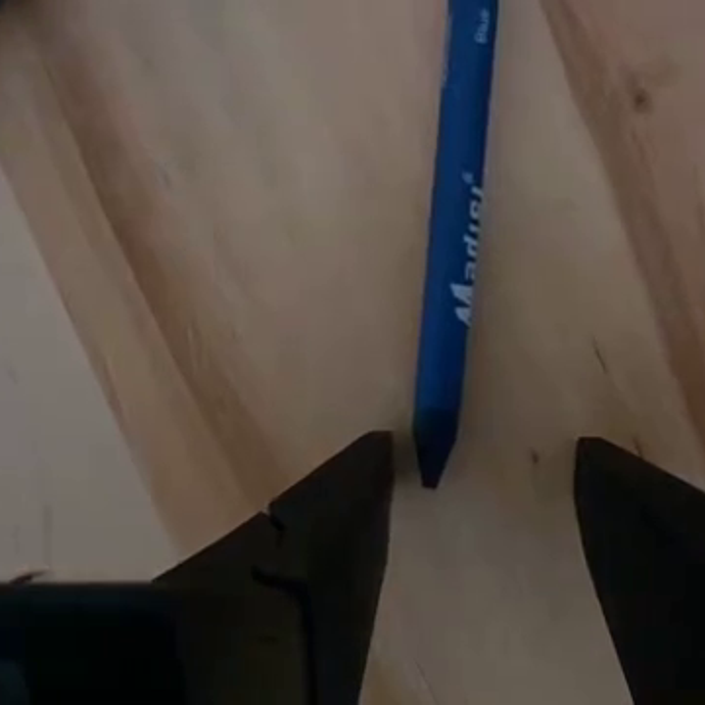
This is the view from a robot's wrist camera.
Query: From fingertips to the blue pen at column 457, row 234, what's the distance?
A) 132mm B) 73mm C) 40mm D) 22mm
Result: C
